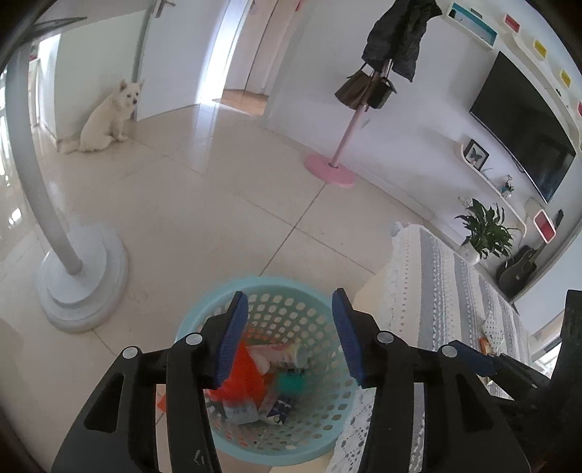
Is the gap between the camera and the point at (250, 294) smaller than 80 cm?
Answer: Yes
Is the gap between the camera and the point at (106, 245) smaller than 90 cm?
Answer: Yes
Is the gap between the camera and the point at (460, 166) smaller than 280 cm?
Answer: Yes
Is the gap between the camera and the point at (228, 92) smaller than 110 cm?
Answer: No
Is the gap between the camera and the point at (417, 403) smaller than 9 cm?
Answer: No
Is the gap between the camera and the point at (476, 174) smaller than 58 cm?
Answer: No
